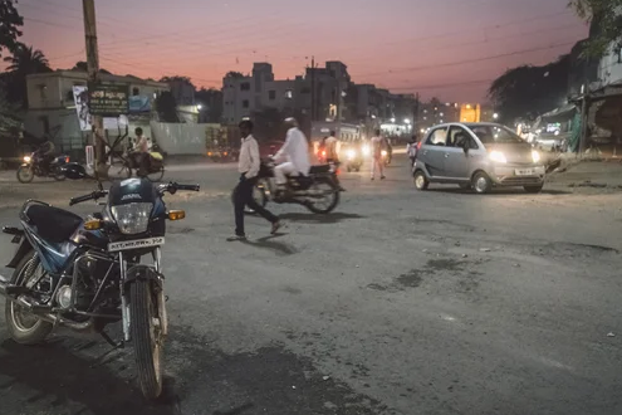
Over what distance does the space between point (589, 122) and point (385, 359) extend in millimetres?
31458

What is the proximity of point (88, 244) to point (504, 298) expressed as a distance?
3.88 meters

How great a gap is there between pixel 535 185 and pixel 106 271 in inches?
498

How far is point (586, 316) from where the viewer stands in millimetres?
4835

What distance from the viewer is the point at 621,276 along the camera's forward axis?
6.10 metres

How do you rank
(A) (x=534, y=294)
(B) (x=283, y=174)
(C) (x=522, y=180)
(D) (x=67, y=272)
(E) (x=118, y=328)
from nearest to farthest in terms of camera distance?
(D) (x=67, y=272), (E) (x=118, y=328), (A) (x=534, y=294), (B) (x=283, y=174), (C) (x=522, y=180)

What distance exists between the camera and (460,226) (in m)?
9.22

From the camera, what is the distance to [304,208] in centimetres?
1222

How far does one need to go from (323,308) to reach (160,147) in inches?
1515

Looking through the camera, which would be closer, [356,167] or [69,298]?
[69,298]

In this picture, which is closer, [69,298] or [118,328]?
[69,298]

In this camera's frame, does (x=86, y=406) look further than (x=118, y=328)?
No

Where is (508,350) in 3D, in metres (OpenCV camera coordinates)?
(1.48, 1.07, 4.10)

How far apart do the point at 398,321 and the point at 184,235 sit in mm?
4946

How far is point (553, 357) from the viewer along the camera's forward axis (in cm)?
396

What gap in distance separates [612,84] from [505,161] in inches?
768

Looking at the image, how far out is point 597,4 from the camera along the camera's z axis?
63.6 feet

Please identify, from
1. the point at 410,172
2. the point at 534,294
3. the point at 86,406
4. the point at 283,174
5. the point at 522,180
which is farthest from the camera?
the point at 410,172

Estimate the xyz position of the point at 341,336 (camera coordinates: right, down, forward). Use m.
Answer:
(0.24, 1.04, 4.35)

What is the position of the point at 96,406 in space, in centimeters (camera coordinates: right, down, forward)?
(-130, 121, 318)

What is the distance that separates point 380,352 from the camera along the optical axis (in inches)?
159

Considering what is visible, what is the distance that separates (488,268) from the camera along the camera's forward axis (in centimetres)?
650

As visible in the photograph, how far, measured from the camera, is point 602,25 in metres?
20.8
